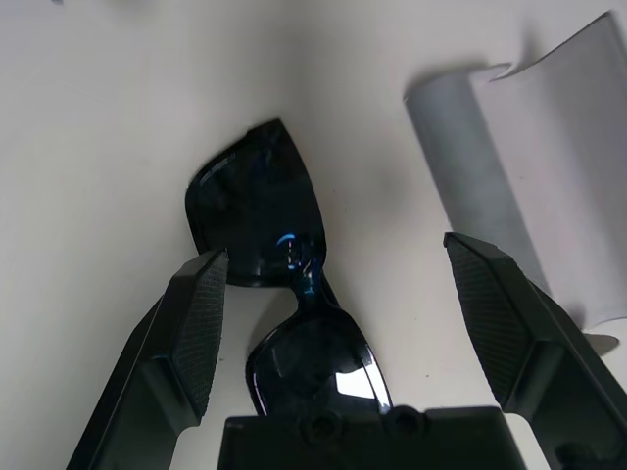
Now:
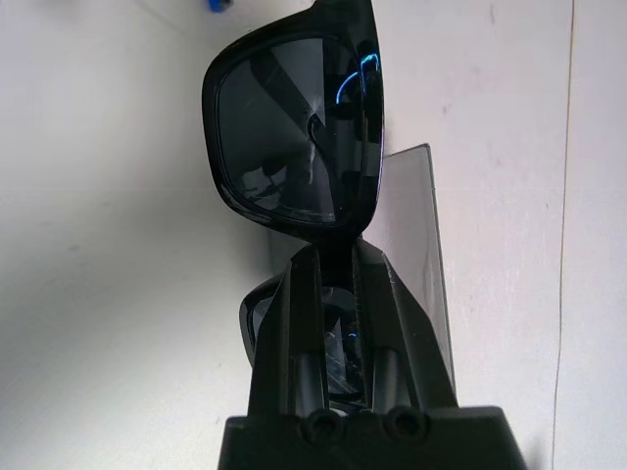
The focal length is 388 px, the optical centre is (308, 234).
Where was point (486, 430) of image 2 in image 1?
on the gripper
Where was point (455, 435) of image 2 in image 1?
on the gripper
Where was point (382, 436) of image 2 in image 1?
on the gripper
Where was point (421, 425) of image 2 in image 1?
on the gripper
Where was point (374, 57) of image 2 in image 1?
out of view
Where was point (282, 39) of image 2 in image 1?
moved
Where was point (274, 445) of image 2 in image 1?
on the gripper
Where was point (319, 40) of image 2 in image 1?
out of view
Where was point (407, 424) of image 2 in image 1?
on the gripper
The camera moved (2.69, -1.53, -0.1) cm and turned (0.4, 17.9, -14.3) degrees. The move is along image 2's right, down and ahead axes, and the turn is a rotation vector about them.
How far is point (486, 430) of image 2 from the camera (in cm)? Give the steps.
Same point in image 1: it moves with the camera, so can't triangulate
Depth ≈ 6.0 cm
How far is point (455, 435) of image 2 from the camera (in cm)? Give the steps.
Same point in image 1: it moves with the camera, so can't triangulate
Depth ≈ 6.0 cm
